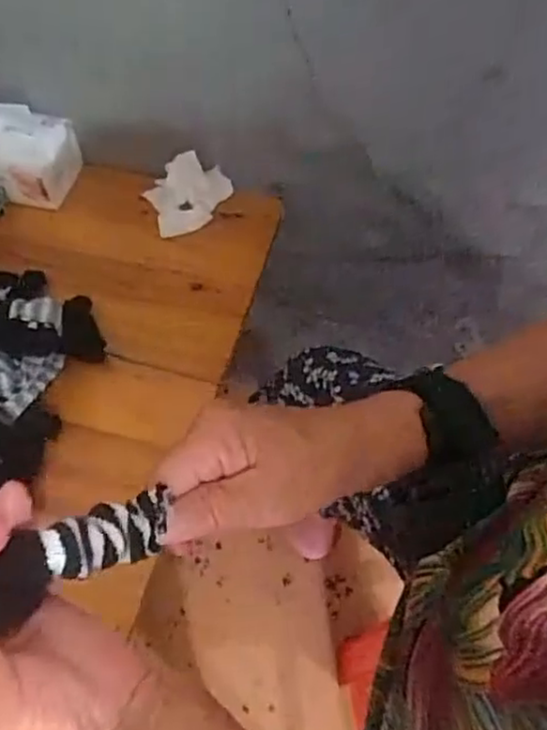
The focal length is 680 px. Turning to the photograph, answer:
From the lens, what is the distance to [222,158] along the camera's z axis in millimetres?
786

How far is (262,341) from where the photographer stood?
3.285 feet

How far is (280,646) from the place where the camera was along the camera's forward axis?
0.99m

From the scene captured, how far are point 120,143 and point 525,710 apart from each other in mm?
698

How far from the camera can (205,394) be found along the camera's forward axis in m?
0.68

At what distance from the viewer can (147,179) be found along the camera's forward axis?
82.8cm

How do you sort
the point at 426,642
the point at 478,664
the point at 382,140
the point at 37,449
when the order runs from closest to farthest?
1. the point at 478,664
2. the point at 426,642
3. the point at 37,449
4. the point at 382,140

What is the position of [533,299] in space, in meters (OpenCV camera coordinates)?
(0.311, -0.078, 0.831)

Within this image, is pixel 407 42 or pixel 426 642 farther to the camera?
pixel 407 42

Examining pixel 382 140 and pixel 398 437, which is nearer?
pixel 398 437

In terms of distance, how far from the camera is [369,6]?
0.59 metres

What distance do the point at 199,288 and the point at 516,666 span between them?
1.733ft

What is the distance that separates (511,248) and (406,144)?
16.9 cm

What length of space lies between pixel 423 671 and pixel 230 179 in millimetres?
582

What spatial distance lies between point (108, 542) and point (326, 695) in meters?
0.78

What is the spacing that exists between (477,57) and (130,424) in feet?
1.50

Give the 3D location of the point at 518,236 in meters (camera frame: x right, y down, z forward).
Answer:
(0.269, -0.141, 0.764)

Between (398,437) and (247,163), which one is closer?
(398,437)

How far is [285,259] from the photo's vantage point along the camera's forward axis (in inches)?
35.17

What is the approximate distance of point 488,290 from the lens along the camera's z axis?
84.2cm

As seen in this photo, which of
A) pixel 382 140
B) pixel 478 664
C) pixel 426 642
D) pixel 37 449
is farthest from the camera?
pixel 382 140

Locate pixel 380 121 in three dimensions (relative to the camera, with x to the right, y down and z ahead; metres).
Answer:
(0.111, -0.254, 0.719)

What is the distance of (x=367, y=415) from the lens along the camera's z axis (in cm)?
34.3
